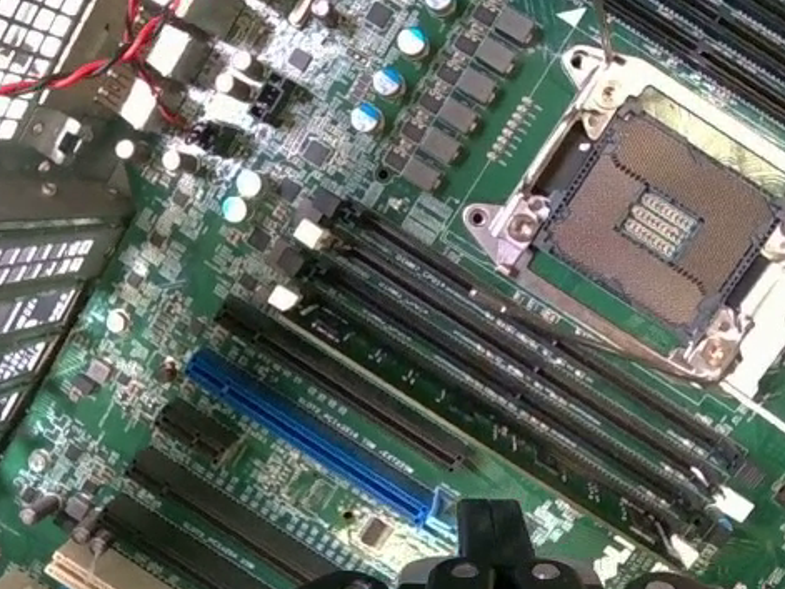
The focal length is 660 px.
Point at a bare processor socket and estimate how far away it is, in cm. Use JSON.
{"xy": [665, 222], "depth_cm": 20.1}
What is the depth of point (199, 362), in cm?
20.8
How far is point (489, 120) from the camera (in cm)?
20.3
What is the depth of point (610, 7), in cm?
19.1
